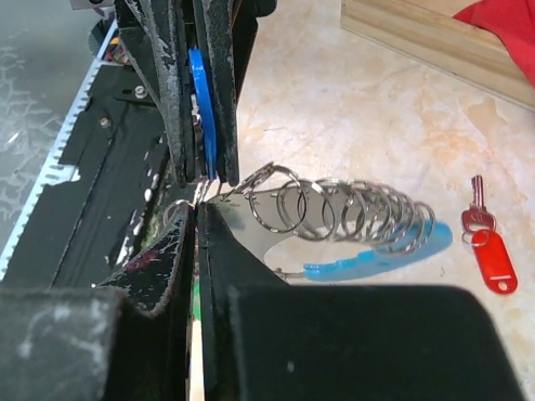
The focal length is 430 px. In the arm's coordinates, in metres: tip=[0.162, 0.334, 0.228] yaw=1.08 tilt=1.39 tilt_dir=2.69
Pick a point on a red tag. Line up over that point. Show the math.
Red tag: pixel (498, 274)
Where the gripper would land: (200, 211)
Gap right in the image ≈ 0.185 m
Gap up in the image ≈ 0.021 m, after correcting for the viewing angle (in raw pixels, the point is below the landing spot)
Image right, in the arm's axes = (cos(yaw), sin(yaw)) = (cos(1.08), sin(1.08)) = (0.471, 0.882)
Image up, in the arm's axes = (-sin(yaw), cos(yaw)) = (-0.882, 0.471)
Move = gap right × image right + gap up × image up = 0.185 × (0.471, 0.882) + 0.021 × (-0.882, 0.471) = (0.069, 0.173) m
Target = tip + move = (0.162, 0.334) + (0.069, 0.173) = (0.231, 0.507) m
Length of the move = √(0.069² + 0.173²) = 0.186 m
Lined up before moving (within 0.02 m)? 0.186 ≥ 0.02, so no
